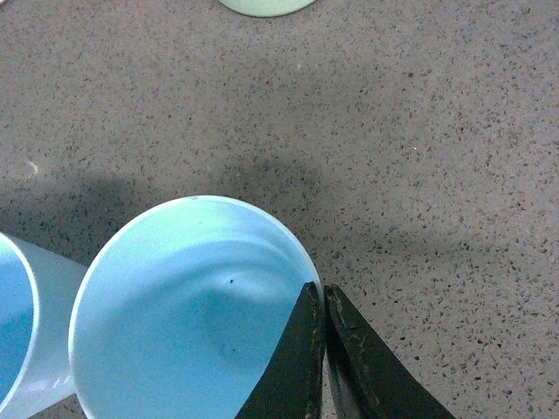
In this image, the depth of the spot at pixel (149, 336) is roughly 13.4 cm.
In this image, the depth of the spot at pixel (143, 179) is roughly 21.8 cm.
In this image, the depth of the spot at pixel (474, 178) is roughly 19.5 cm.
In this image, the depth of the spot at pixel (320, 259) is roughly 19.2 cm.
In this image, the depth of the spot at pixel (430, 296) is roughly 18.0 cm.
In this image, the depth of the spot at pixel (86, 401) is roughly 9.6 cm.
